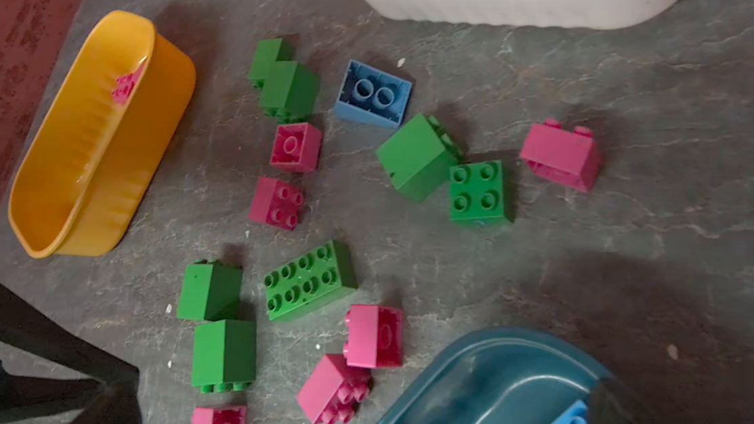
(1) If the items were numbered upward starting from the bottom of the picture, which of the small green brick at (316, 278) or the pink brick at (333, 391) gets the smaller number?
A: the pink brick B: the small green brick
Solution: A: the pink brick
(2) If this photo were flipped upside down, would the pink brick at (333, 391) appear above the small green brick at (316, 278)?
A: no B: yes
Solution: B: yes
